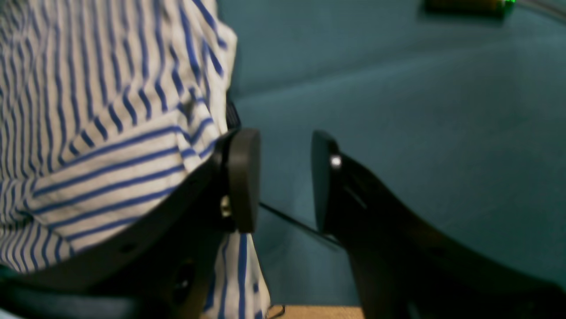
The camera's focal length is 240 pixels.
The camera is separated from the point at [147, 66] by 8.5 inches.
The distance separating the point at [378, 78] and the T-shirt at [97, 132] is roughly 10.1 inches.
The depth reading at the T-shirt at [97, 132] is 9.1 inches.
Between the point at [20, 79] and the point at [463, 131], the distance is 16.9 inches.
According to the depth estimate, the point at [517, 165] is 6.1 inches from the camera.
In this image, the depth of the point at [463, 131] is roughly 6.4 inches.
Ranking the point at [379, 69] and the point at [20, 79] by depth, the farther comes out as the point at [20, 79].
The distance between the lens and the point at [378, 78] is 6.8 inches.
